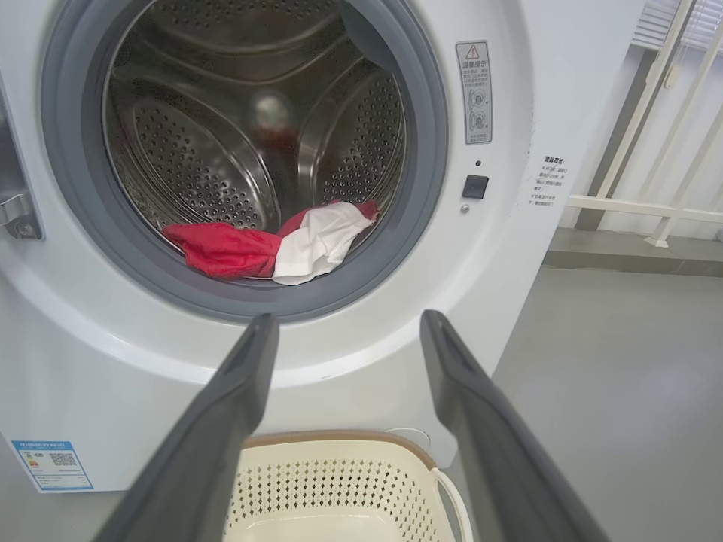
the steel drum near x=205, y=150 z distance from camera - 626 mm
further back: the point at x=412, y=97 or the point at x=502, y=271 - the point at x=502, y=271
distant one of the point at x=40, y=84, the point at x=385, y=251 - the point at x=385, y=251
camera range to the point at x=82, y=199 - 295 mm
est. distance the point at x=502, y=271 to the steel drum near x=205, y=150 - 522 mm
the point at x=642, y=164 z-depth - 1312 mm
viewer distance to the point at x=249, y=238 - 424 mm
